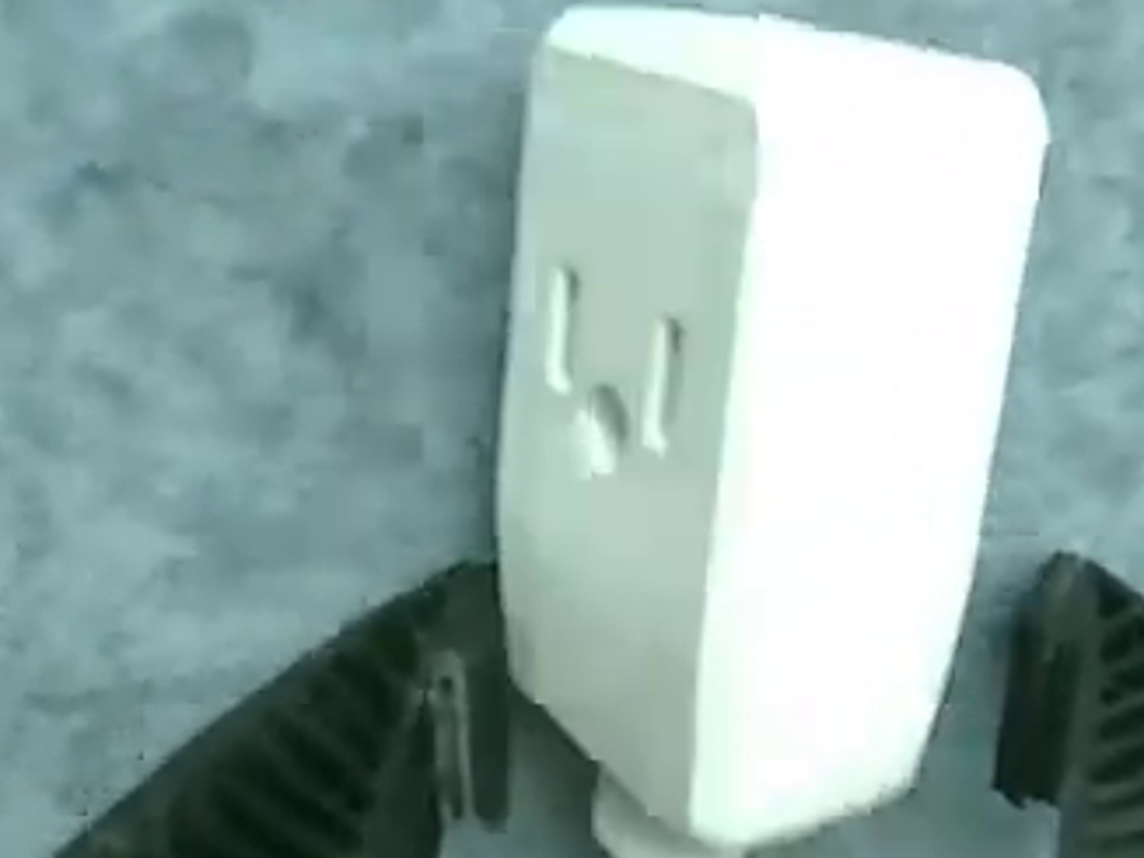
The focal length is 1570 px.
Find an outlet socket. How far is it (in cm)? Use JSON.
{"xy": [774, 369], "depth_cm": 9.5}
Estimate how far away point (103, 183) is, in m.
0.114
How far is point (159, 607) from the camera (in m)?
0.122
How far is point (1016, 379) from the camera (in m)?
0.119
